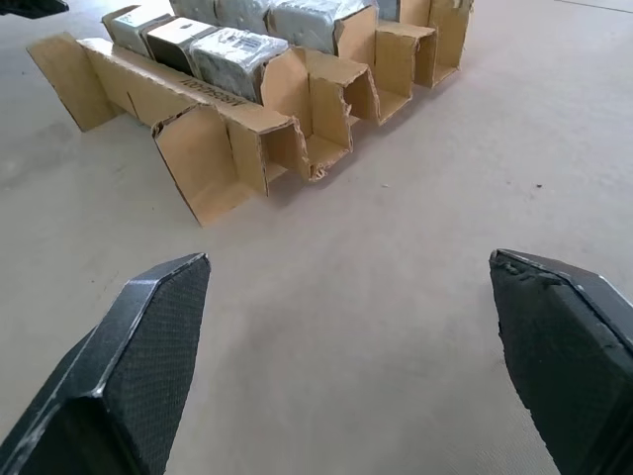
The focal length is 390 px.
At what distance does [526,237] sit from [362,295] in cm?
6.3

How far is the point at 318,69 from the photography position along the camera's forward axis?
0.549ft

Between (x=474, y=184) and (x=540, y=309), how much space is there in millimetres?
95

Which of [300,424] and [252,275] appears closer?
[300,424]

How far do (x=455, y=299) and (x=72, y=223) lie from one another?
0.555ft

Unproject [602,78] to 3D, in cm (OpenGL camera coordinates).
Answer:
(15.0, 8.1, -20.0)

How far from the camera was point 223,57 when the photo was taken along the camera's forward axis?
16.2 centimetres

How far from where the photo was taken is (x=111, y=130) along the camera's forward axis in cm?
23.8

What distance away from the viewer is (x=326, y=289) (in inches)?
5.30

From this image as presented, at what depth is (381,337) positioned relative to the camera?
120 millimetres

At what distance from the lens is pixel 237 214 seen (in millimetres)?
169

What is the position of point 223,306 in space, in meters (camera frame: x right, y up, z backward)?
(-0.031, -0.024, -0.136)

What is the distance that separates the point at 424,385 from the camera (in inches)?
4.21

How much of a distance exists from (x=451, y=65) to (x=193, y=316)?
191 millimetres

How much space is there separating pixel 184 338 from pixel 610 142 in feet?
0.613

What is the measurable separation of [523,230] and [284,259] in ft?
0.287

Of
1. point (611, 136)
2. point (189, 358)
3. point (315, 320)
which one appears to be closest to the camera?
point (189, 358)

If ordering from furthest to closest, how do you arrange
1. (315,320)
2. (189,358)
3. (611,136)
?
(611,136) → (315,320) → (189,358)

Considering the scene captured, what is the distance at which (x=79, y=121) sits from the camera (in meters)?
0.236

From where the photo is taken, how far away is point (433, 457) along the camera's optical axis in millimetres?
93

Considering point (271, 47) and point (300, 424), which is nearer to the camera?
point (300, 424)

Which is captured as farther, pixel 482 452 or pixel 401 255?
pixel 401 255

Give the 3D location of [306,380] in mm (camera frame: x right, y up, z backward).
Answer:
(-2, -42, -114)
